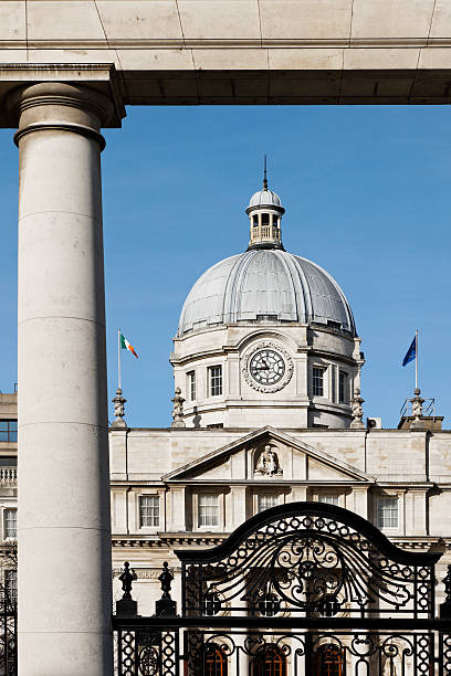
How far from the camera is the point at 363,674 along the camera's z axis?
6419 cm

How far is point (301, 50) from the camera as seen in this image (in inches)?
406

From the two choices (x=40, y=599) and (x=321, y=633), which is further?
(x=321, y=633)

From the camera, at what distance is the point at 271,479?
70688 mm

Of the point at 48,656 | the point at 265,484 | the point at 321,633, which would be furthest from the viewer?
the point at 265,484

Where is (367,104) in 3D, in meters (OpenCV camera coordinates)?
(1.19, -1.96, 10.95)

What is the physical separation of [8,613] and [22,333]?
3.71 meters

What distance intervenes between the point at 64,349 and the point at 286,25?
10.1 ft

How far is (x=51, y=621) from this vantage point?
954cm

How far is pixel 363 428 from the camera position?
7175 centimetres

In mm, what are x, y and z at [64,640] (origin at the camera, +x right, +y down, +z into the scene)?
(-1171, 2201, 9523)

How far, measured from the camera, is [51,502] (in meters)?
9.71

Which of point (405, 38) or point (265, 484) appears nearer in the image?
point (405, 38)

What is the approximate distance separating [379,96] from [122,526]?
6120 cm

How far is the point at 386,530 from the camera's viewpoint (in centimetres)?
7050

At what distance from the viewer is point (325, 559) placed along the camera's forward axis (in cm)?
1150

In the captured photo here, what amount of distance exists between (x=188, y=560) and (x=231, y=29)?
4391 millimetres

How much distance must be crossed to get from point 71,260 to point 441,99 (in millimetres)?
3383

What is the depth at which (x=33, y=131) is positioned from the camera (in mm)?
10211

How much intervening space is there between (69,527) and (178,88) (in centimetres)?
362

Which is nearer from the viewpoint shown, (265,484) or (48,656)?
(48,656)

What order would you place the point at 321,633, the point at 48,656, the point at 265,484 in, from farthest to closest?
1. the point at 265,484
2. the point at 321,633
3. the point at 48,656

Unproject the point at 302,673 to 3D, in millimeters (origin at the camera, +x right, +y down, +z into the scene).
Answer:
(2953, 12895, 50281)
